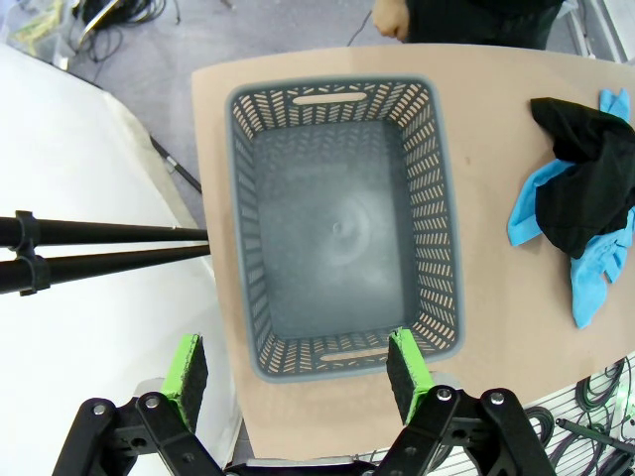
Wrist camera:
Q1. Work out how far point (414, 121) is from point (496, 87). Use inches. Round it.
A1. 8 in

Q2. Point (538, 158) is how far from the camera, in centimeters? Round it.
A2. 48 cm

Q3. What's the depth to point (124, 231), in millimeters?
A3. 421 mm

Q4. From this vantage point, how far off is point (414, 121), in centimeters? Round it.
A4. 41 cm

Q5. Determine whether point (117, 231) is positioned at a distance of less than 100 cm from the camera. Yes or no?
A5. Yes

